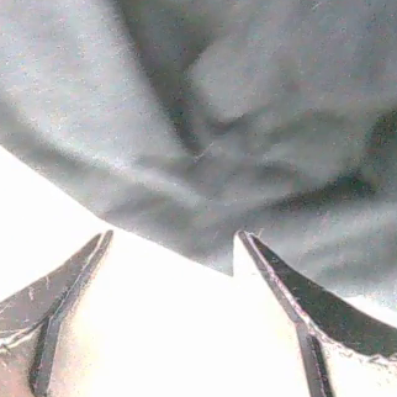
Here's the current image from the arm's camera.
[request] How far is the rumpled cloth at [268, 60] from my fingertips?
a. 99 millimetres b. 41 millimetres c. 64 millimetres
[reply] c. 64 millimetres
